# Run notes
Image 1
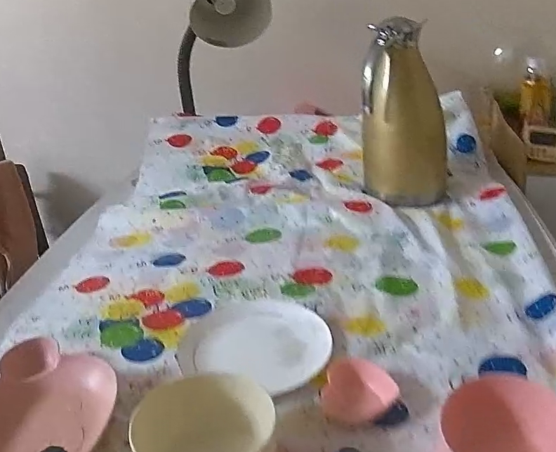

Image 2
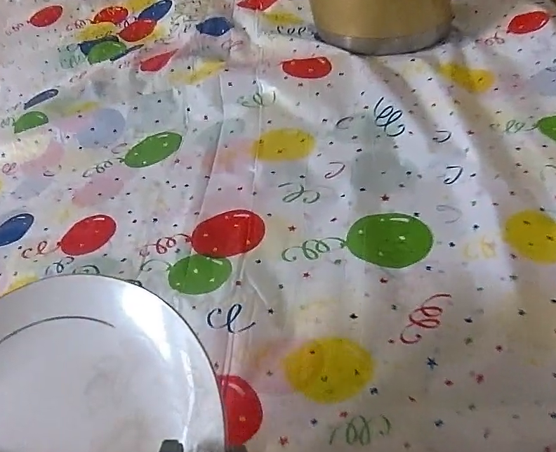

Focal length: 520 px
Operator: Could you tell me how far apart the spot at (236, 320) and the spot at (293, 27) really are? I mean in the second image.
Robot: 0.364 meters.
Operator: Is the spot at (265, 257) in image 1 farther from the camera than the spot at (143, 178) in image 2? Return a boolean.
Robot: True
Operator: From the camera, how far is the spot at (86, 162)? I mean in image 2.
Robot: 0.451 meters.
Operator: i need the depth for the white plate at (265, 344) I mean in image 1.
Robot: 0.530 meters.
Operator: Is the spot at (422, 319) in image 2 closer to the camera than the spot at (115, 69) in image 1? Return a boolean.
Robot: True
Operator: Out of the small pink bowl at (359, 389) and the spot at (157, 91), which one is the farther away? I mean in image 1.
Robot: The spot at (157, 91).
